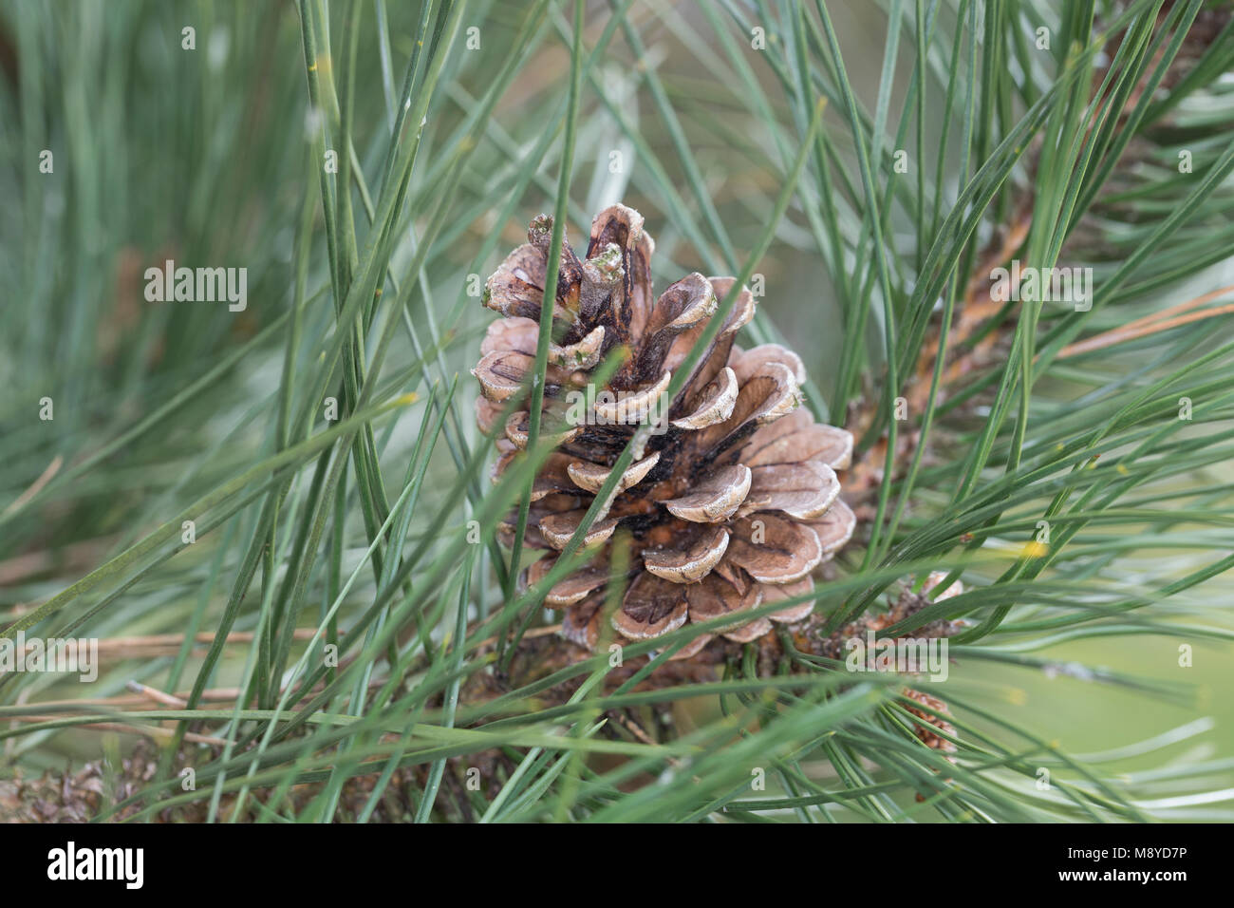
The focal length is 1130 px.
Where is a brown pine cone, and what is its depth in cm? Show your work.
Pixel: (699, 454)
Edge pixels: (529, 231), (776, 620)
Size in pixels = sqrt((776 - 529)**2 + (620 - 231)**2) = 461 px
Actual size ~ 6.2 cm
Distance = focal length * actual size / size in pixels = 1130 * 6.2 / 461 = 15.2 cm
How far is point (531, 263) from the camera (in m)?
0.15
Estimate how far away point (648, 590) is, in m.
0.16
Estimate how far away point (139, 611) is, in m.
0.20
